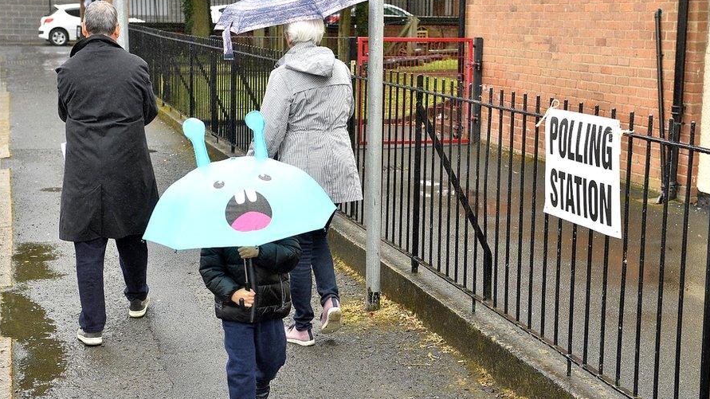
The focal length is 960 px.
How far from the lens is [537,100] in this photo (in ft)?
14.9

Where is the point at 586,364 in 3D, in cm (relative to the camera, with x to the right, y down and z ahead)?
(102, 73, 424)

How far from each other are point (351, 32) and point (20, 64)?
28.3 ft

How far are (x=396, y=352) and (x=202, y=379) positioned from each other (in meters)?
1.06

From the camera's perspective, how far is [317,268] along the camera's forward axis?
5.34 m

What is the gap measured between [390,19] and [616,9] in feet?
66.0

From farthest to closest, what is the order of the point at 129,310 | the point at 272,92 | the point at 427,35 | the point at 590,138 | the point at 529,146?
the point at 427,35 > the point at 529,146 > the point at 129,310 > the point at 272,92 > the point at 590,138

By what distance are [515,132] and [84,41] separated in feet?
22.2

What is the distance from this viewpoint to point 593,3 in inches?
378

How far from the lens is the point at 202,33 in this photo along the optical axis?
2257 cm

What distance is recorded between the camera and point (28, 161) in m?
10.9

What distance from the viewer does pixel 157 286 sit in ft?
21.3

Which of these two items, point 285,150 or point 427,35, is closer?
point 285,150

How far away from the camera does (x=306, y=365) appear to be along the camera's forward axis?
505cm

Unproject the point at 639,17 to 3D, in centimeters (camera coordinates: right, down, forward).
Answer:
(266, -170, 892)

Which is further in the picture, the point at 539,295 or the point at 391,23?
the point at 391,23

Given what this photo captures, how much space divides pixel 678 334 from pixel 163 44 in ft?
39.2

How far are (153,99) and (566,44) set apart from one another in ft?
19.3

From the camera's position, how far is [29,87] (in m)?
18.7

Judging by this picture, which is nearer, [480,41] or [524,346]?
[524,346]

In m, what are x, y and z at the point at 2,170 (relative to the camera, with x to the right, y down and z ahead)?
(-3.74, -0.31, 10.24)

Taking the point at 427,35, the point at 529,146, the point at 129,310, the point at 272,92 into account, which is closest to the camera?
the point at 272,92

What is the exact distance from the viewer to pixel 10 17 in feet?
119
